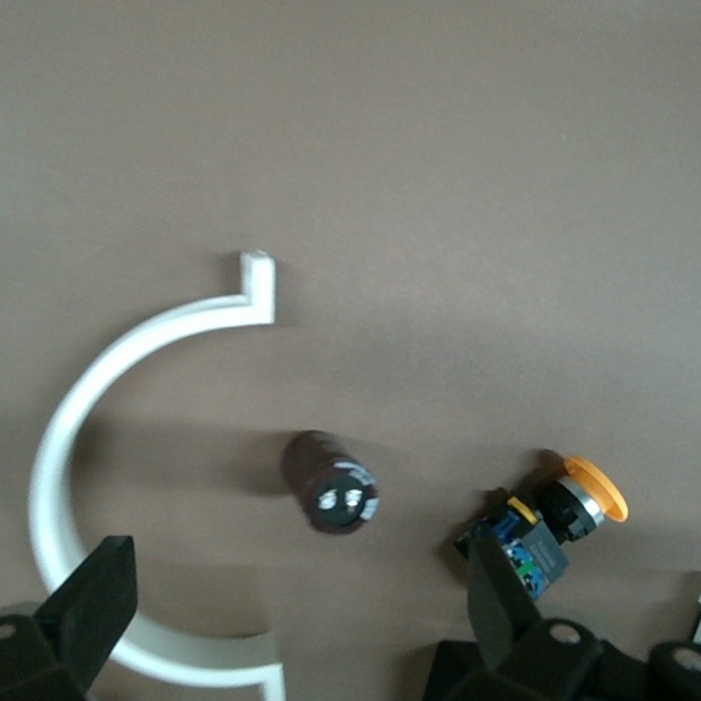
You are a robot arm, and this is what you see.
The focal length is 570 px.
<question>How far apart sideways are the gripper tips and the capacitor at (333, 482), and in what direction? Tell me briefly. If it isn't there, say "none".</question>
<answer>9 mm right or so.</answer>
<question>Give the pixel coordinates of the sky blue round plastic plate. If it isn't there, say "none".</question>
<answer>none</answer>
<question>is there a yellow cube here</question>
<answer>No</answer>
